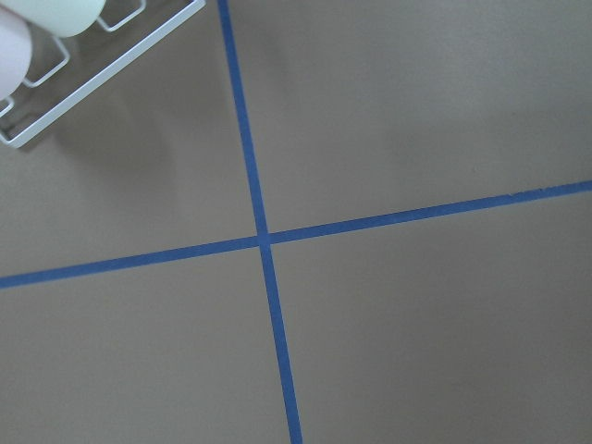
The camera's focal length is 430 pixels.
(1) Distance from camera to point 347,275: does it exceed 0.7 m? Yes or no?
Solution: no
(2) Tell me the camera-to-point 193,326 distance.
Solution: approximately 0.373 m
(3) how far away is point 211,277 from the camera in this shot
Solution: approximately 0.380 m
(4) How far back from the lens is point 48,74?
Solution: approximately 0.390 m
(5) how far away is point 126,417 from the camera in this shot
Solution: approximately 0.360 m
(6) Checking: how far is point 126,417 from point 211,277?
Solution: approximately 0.135 m
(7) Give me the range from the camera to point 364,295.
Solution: approximately 0.385 m
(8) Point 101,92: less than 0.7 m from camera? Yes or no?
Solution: yes
